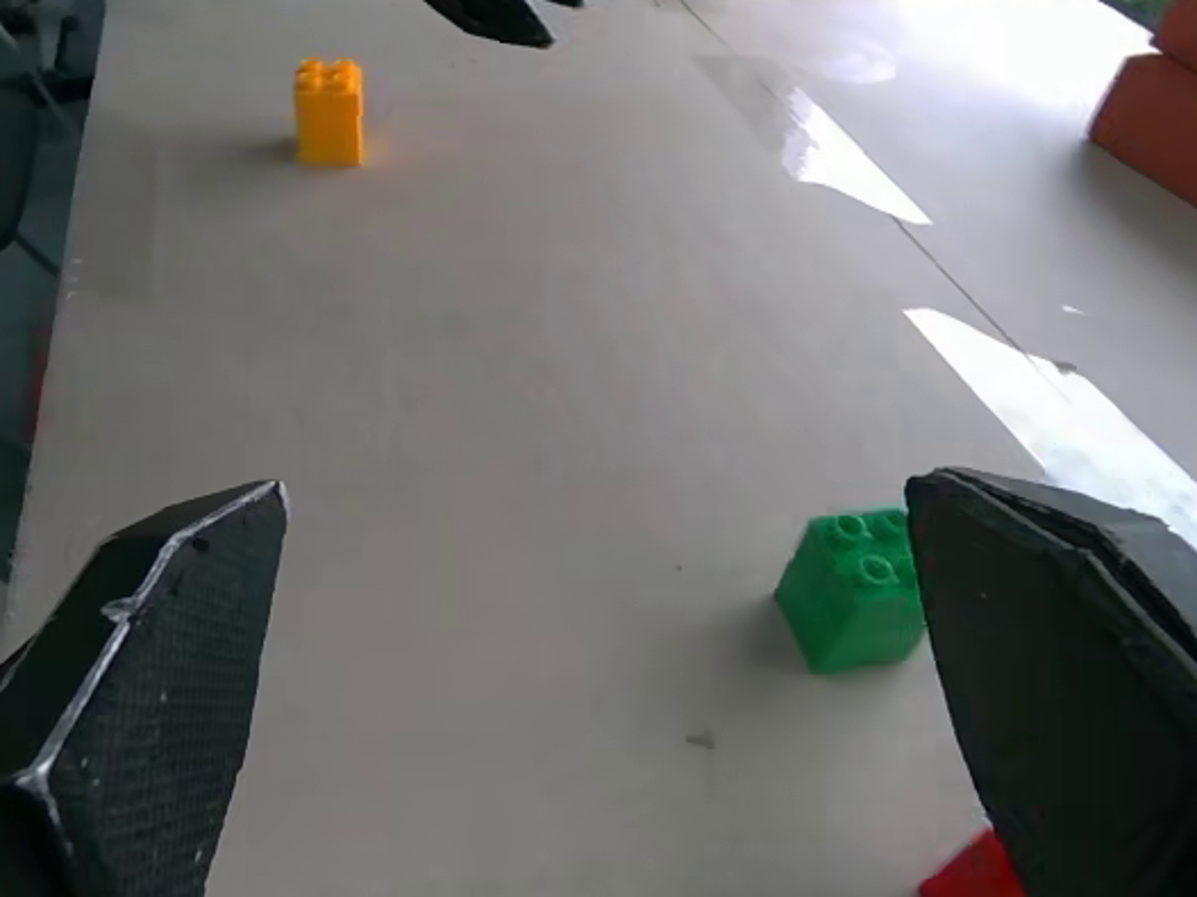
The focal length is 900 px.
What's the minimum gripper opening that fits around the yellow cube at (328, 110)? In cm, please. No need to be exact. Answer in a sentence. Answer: Side to side, the width of the yellow cube at (328, 110) is about 3 cm.
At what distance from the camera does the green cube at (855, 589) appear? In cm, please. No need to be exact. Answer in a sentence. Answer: In camera coordinates, the green cube at (855, 589) has a depth of 24 cm.
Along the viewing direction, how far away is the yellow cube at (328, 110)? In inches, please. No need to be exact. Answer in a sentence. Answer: The estimated depth of the yellow cube at (328, 110) from the camera is 16 in.
